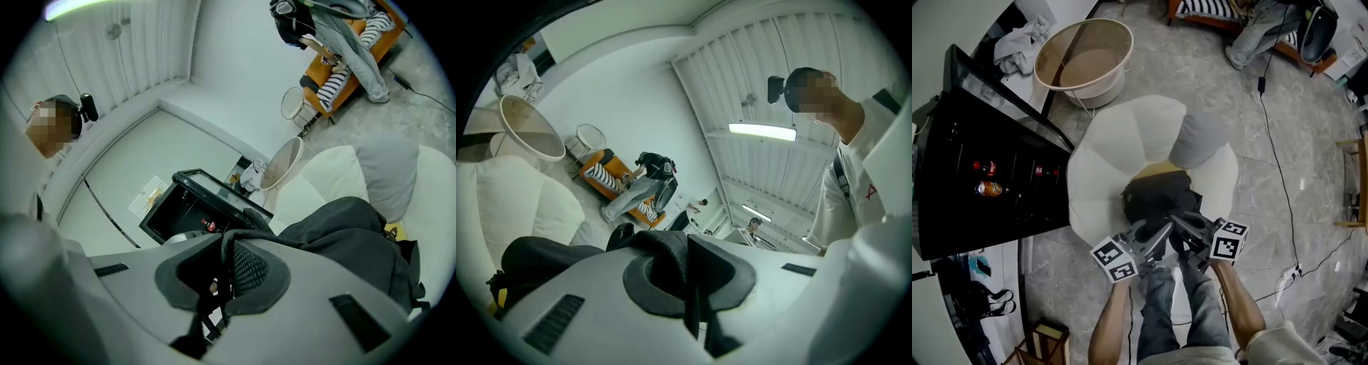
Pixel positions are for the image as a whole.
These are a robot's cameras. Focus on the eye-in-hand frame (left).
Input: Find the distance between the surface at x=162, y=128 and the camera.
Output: 1.49 m
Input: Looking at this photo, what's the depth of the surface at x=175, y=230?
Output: 0.64 m
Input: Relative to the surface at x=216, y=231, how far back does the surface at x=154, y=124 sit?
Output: 0.78 m
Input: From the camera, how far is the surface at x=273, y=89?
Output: 1.47 m
